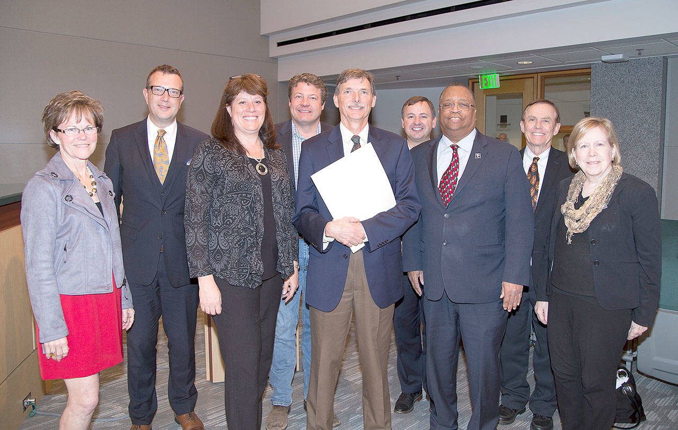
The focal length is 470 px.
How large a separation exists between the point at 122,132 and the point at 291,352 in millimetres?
1595

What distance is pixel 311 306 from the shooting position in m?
2.31

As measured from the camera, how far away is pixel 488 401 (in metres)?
2.34

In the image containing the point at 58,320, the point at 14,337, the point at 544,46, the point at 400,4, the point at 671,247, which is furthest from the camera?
the point at 400,4

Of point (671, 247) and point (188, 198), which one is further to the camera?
point (671, 247)

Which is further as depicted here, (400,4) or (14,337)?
(400,4)

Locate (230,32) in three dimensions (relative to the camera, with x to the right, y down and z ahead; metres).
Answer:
(-1.95, -3.27, 8.41)

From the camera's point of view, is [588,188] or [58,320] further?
[588,188]

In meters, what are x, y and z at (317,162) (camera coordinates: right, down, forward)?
(-0.10, -0.26, 2.29)

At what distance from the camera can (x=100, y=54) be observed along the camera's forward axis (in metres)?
6.88

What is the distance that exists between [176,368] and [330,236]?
1238 millimetres

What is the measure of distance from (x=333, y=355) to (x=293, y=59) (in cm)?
769

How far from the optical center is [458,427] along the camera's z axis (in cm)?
276

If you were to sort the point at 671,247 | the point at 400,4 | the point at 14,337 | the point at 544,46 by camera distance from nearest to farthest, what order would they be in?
the point at 14,337
the point at 671,247
the point at 544,46
the point at 400,4

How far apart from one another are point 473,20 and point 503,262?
4899mm

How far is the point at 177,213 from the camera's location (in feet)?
8.12

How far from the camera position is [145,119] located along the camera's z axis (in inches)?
104

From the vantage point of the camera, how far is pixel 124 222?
8.17 feet

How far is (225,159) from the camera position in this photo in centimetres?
202

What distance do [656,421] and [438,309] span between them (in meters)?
1.63

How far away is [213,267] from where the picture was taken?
2.00m

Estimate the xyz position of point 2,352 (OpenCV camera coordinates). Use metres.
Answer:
(-1.86, 0.76, 2.59)

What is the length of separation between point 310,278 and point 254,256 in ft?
1.27
